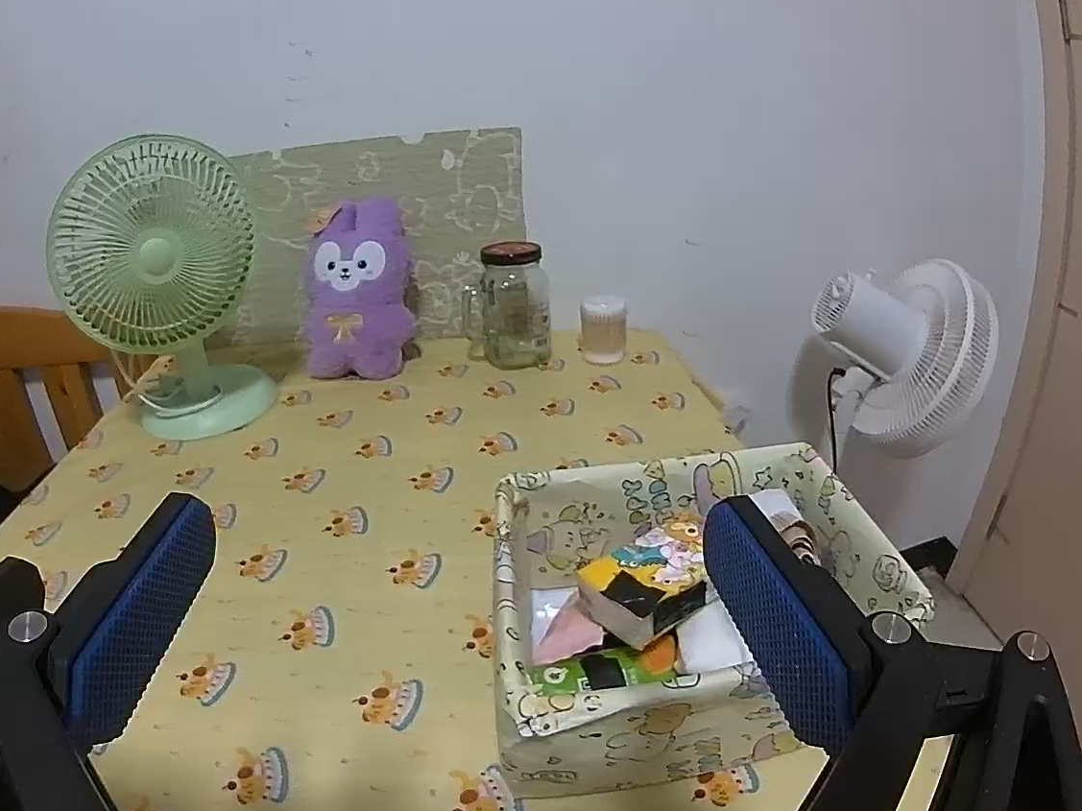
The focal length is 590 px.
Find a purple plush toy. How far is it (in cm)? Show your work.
Pixel: (363, 326)
Opposite edges: (360, 201), (360, 375)
Span in the image = 375 - 201 = 174 px
Physical span: about 22.2 cm
Distance from the camera = focal length * physical span / span in the image = 590 * 22.2 / 174 = 75.3 cm
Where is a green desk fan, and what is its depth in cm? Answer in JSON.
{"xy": [150, 236], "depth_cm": 49.1}
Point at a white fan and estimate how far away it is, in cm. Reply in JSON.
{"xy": [923, 335], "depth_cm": 61.6}
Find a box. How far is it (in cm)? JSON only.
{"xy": [714, 721], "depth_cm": 18.8}
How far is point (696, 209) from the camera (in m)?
0.765
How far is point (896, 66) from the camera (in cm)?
67.5
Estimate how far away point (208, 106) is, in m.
0.712
